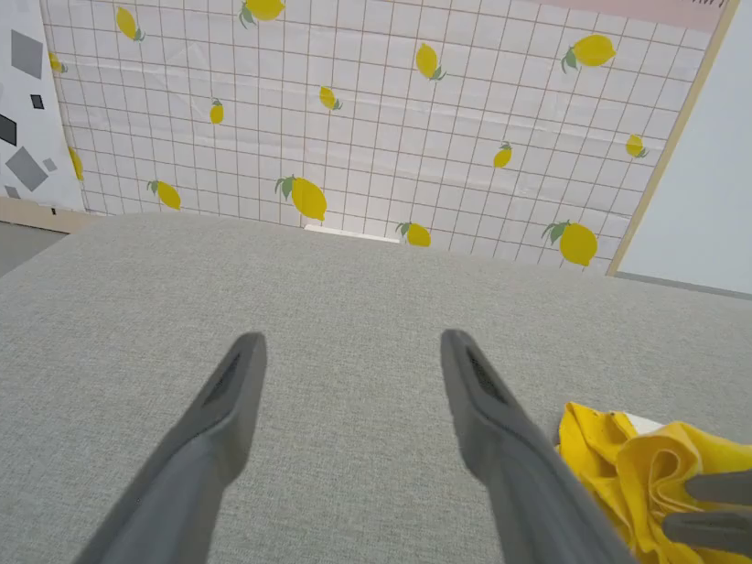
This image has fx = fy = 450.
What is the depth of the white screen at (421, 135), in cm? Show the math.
Real size ≈ 126.2 cm
Opposite edges: (66, 135), (670, 135)
Size in the image = 670 - 66 = 604 px
Distance = focal length × real size / size in the image = 450 × 126.2 / 604 = 94.0 cm
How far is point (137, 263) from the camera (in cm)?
40.3
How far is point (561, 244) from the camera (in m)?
0.954
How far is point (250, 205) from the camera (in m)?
1.032
